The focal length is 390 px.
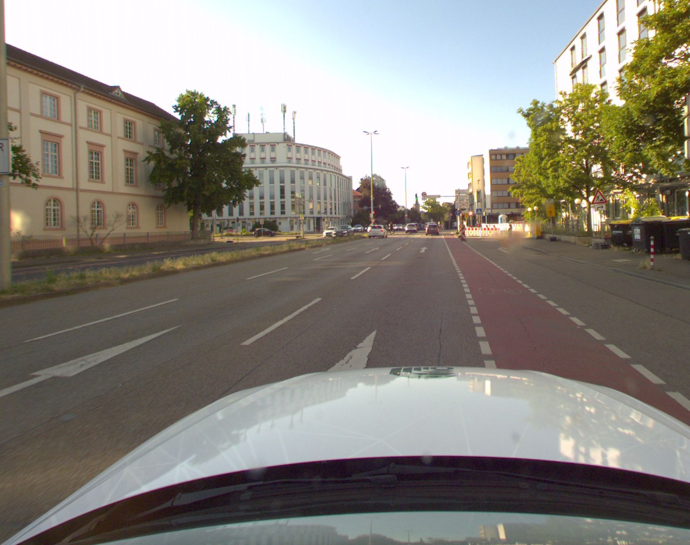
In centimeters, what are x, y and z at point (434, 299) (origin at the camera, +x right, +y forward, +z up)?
(183, 774, -53)

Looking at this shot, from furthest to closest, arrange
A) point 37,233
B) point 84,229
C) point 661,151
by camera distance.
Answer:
point 84,229 → point 37,233 → point 661,151

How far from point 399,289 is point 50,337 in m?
6.05

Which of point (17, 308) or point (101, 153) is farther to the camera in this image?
point (101, 153)

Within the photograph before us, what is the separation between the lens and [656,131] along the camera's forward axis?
9.33m

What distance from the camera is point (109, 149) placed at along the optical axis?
36578mm

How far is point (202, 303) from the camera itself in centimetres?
880

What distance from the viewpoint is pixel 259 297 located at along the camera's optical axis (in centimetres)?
894

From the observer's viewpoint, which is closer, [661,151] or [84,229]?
[661,151]

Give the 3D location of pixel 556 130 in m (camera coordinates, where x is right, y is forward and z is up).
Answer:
(12.56, 20.45, 8.21)

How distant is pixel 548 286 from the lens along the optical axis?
28.3ft

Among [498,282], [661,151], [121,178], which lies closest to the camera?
[498,282]

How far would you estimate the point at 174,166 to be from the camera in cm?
3801

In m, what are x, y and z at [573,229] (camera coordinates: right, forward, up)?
(16.97, 26.27, 2.96)

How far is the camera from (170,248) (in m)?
36.6

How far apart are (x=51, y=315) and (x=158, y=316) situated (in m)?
1.97

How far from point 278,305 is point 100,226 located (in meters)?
34.3

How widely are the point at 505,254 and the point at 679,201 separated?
12573mm

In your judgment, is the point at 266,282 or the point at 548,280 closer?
the point at 548,280

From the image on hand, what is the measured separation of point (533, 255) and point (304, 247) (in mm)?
14409

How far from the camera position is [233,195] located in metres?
45.0

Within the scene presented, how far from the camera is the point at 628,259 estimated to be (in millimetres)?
12886

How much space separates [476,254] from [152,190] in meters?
34.7
